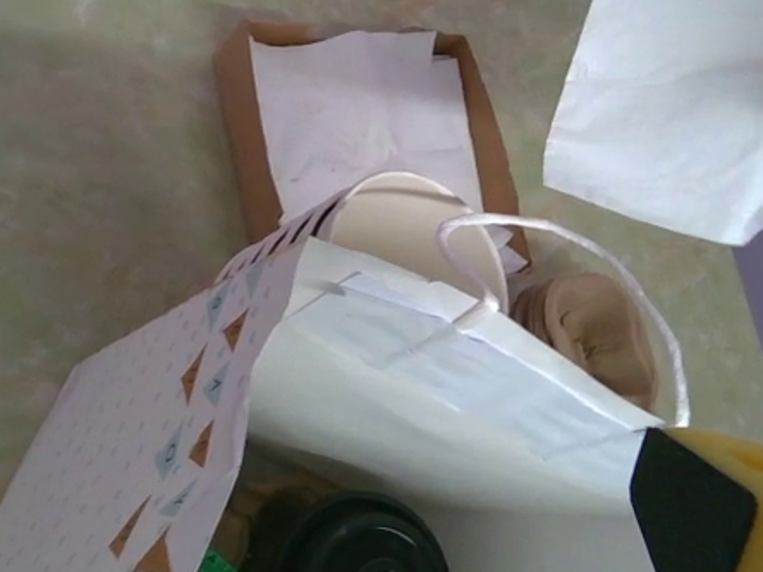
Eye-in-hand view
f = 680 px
(1) In a horizontally flipped, selfie-style version of this photo, is the shallow cardboard box at pixel (232, 129) on the left or right?
Solution: right
(2) One statement says the shallow cardboard box at pixel (232, 129) is right of the image centre; another says it is left. Which should be accepted, the first or the second?
Solution: the second
